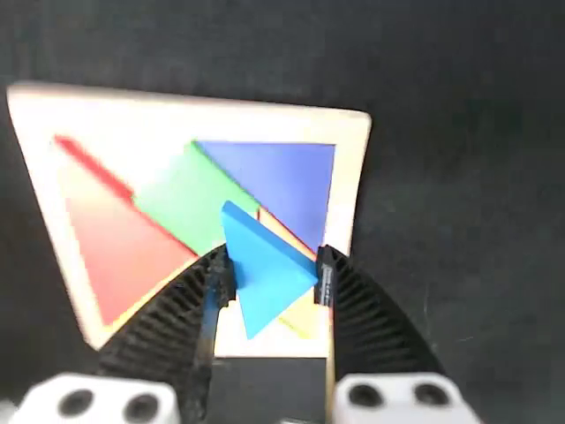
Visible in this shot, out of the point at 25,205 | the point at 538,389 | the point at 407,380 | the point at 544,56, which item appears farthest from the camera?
the point at 538,389

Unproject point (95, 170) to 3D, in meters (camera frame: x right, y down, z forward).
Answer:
(-0.069, -0.014, 0.154)

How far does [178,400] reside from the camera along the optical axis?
0.077 m

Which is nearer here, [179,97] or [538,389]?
[179,97]

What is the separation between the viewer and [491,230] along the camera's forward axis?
168 millimetres

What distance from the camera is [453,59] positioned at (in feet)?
0.434

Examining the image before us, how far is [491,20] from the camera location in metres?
0.126

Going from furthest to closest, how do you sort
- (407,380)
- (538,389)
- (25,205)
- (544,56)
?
(538,389), (25,205), (544,56), (407,380)

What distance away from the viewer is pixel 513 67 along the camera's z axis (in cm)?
13.3

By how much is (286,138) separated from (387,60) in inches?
1.66

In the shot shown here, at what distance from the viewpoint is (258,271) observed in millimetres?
129

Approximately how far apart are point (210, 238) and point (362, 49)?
9.3 centimetres

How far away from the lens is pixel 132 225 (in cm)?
16.6

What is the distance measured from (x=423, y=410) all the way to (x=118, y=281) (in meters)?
0.148

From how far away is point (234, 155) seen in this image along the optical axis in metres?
0.149

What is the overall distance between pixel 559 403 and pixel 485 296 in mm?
113

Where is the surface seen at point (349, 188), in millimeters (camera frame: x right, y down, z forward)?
(28, -7, 154)

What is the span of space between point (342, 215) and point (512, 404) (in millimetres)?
176

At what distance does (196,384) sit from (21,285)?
0.489ft

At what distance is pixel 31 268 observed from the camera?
0.186 metres

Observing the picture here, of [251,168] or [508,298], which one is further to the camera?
[508,298]

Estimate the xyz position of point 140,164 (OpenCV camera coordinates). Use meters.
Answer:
(-0.052, -0.016, 0.154)

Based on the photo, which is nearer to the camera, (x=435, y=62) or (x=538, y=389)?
(x=435, y=62)
